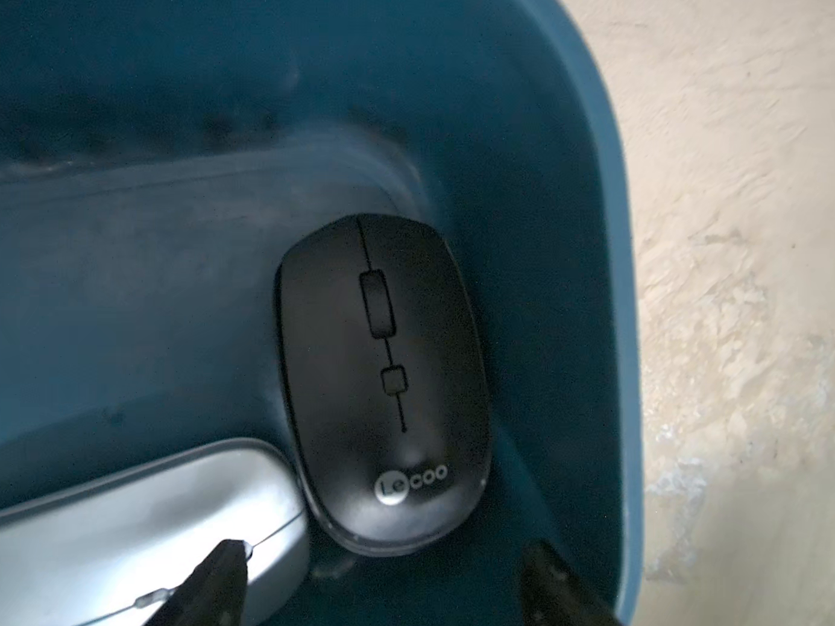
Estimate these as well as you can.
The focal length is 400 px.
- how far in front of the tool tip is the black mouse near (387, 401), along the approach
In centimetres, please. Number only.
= 2.7
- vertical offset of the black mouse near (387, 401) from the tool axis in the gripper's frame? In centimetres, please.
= 2.2 up
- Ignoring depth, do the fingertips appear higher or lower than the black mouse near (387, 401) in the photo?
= lower
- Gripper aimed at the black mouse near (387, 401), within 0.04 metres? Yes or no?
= yes
